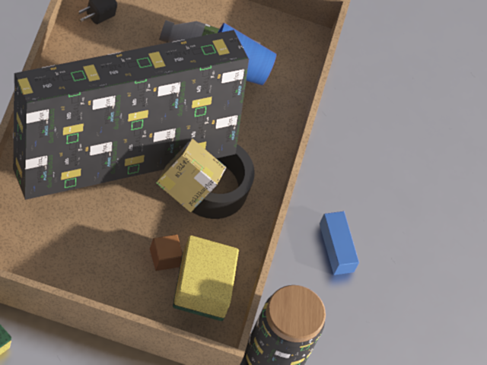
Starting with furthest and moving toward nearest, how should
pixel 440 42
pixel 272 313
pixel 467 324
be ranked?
pixel 440 42
pixel 467 324
pixel 272 313

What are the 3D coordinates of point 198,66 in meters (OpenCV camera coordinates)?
(-0.057, -0.149, 2.467)

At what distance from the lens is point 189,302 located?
2476 millimetres

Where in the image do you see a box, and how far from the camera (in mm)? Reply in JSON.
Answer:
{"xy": [126, 112], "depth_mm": 2477}

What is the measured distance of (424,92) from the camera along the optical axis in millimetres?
2810

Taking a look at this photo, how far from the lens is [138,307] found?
2550 mm

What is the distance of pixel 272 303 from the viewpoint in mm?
2437

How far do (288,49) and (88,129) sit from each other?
434 mm

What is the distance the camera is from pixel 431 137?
2.77 metres

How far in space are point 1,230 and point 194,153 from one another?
0.28 m

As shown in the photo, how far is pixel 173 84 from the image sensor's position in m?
2.47

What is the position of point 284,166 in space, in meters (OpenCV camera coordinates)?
(0.058, -0.023, 2.700)

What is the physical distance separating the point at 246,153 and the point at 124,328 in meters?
0.32

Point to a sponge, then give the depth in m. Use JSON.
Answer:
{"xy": [205, 278], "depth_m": 2.491}

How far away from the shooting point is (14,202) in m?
2.59

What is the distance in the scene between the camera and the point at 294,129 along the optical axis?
2732 millimetres

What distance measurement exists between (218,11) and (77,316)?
0.56m

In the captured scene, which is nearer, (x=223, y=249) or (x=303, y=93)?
(x=223, y=249)

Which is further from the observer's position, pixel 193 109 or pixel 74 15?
pixel 74 15
